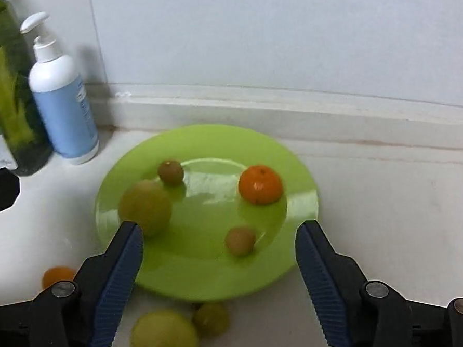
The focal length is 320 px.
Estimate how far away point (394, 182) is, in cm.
33.5
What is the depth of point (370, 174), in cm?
34.8
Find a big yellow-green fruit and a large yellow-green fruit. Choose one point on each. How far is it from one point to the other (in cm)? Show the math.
Big yellow-green fruit: pixel (144, 205), depth: about 26.6 cm
Large yellow-green fruit: pixel (164, 338), depth: about 18.1 cm
Difference across the image: about 8.0 cm
Depth difference = 26.6 - 18.1 = 8.5 cm
Distance = sqrt(difference across the image^2 + depth difference^2) = sqrt(8.0^2 + 8.5^2) = 11.7 cm
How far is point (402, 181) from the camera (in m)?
0.336
